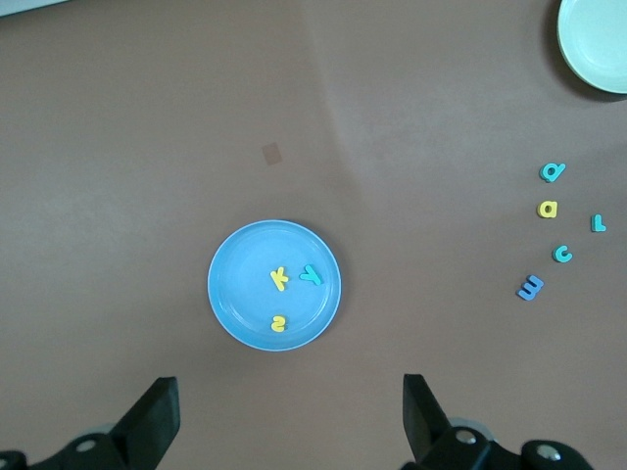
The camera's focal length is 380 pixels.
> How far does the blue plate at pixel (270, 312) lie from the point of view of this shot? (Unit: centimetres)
58.5 centimetres
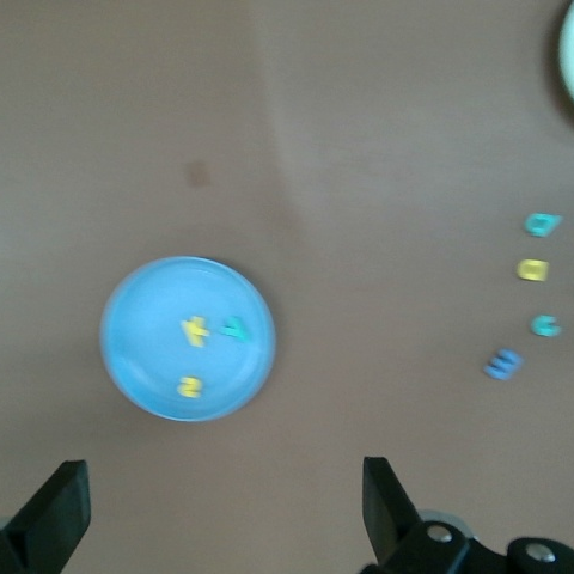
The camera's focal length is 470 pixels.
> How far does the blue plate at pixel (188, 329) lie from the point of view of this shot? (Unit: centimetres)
56.3 centimetres
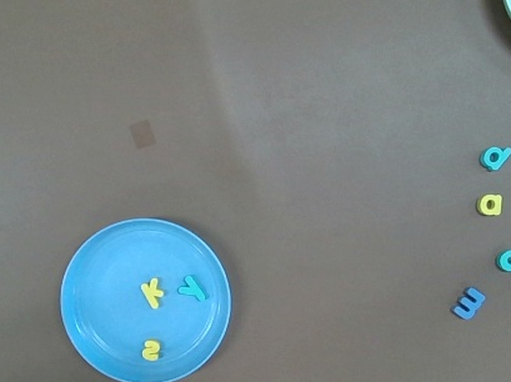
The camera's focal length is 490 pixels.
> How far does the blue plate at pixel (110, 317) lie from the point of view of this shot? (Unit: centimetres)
58.4 centimetres
